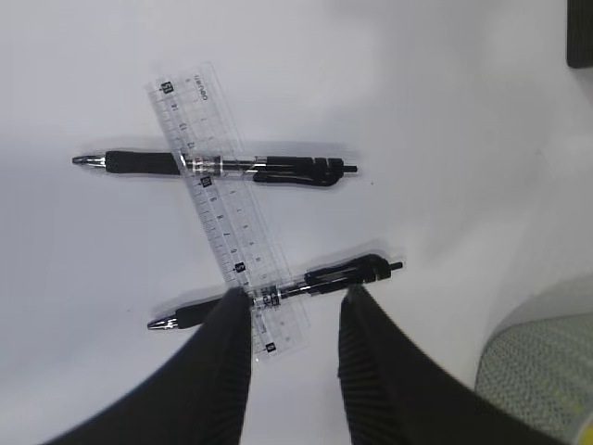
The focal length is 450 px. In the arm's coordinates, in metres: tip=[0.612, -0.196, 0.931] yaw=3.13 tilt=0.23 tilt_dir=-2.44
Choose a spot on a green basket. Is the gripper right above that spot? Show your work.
Green basket: pixel (542, 372)
Where the gripper would land: (246, 186)
Error right in the image ~ 0.144 m
Error up in the image ~ -0.089 m
Image right, in the arm's axes = (cos(yaw), sin(yaw)) = (cos(3.13), sin(3.13)) = (-1.000, 0.012)
Image up, in the arm's axes = (-sin(yaw), cos(yaw)) = (-0.012, -1.000)
Move = error right * image right + error up * image up = 0.144 * (-1.000, 0.012) + (-0.089) * (-0.012, -1.000) = (-0.143, 0.091) m
Target = tip + move = (0.612, -0.196) + (-0.143, 0.091) = (0.469, -0.105) m
Length of the move = sqrt((-0.143)**2 + 0.091**2) = 0.169 m
Lined up (within 0.02 m)? 0.169 >= 0.02, so no
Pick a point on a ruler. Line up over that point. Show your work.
Ruler: pixel (227, 209)
Where the gripper would land: (246, 186)
Error right in the image ~ -0.011 m
Error up in the image ~ -0.012 m
Image right, in the arm's axes = (cos(yaw), sin(yaw)) = (cos(3.13), sin(3.13)) = (-1.000, 0.012)
Image up, in the arm's axes = (-sin(yaw), cos(yaw)) = (-0.012, -1.000)
Move = error right * image right + error up * image up = -0.011 * (-1.000, 0.012) + (-0.012) * (-0.012, -1.000) = (0.011, 0.012) m
Target = tip + move = (0.612, -0.196) + (0.011, 0.012) = (0.623, -0.184) m
Length of the move = sqrt(0.011**2 + 0.012**2) = 0.016 m
Already lined up (within 0.02 m)? 0.016 < 0.02, so yes
